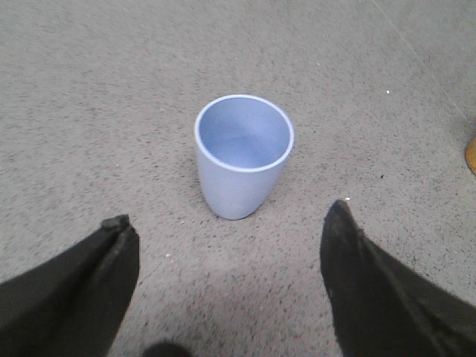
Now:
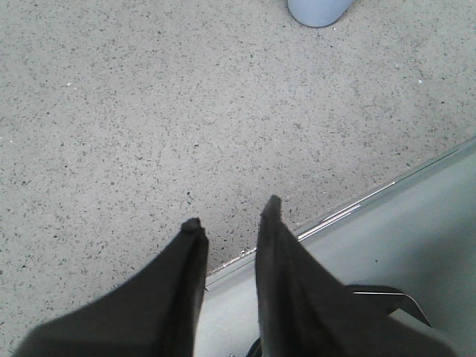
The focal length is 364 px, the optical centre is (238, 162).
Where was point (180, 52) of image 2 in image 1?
[277, 244]
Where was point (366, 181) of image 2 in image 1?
out of view
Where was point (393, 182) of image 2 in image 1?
out of view
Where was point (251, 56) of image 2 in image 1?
hidden
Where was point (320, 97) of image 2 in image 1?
hidden
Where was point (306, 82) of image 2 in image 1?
hidden
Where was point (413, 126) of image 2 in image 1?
out of view
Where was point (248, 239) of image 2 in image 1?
out of view
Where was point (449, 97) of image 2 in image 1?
out of view
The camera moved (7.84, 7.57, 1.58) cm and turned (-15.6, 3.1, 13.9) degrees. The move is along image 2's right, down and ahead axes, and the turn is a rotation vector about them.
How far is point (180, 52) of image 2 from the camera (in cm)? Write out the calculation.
In image 1: (277, 244)
Lens distortion: small
With the camera's turn undone = (277, 244) rotated by (15.6, -3.1, -13.9) degrees = (263, 135)
Shift in x = 263 - 180 = 83 px
Pixels from centre = 263 - 238 = 25 px
Depth = (focal length * move right - pixels from centre * move ahead) / shift = (364 * 7.84 - 25 * 1.58) / 83 = (2853.76 - 39.5) / 83 = 2814.26 / 83 = 33.9 cm
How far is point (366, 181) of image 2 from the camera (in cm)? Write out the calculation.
In image 1: out of view, so can't triangulate
Estimated depth ~ 30.1 cm
